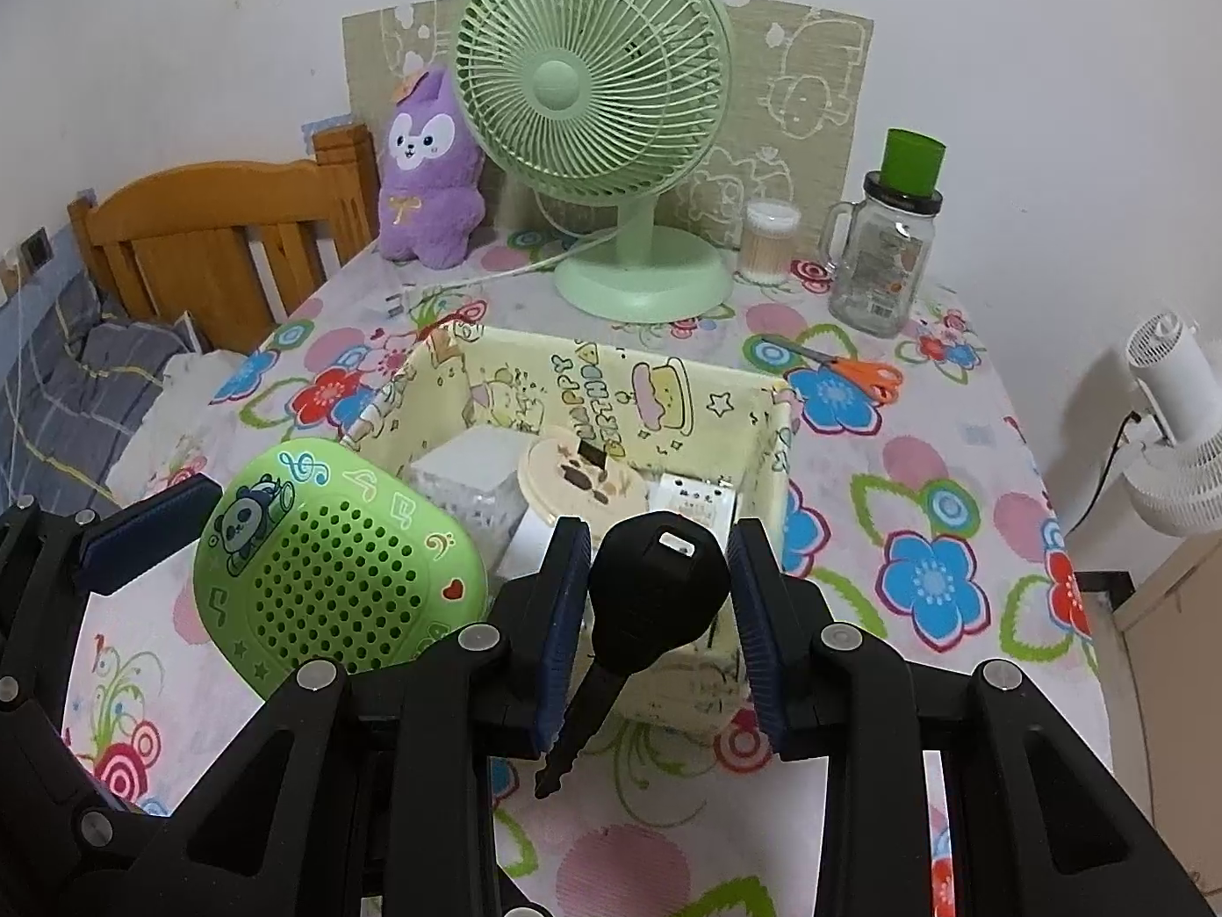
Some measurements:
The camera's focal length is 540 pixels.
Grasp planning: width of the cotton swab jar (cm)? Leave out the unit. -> 5.5
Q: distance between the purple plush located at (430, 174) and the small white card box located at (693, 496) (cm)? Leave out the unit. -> 42.1
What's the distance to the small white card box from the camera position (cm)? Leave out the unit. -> 29.7
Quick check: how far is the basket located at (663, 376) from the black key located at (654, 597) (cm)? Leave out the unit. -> 17.3
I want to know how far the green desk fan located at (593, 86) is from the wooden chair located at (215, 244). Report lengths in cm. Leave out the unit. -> 76.3
